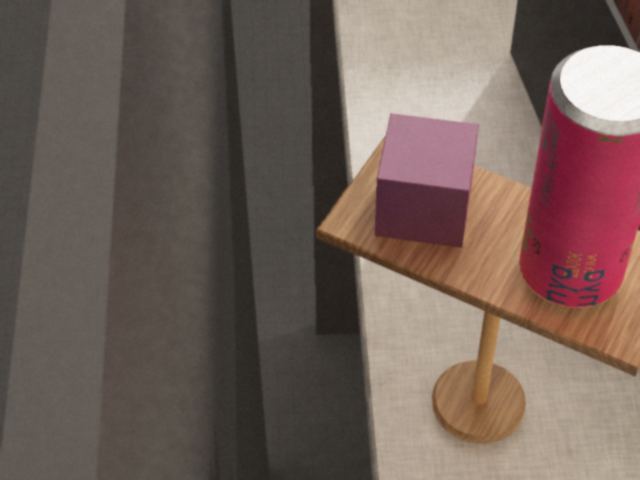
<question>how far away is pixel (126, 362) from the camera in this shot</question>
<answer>~32.7 centimeters</answer>
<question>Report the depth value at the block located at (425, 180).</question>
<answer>~65.5 centimeters</answer>
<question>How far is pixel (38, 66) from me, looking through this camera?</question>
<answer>~232.4 centimeters</answer>
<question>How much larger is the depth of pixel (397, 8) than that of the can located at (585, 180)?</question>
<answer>~45.6 centimeters</answer>
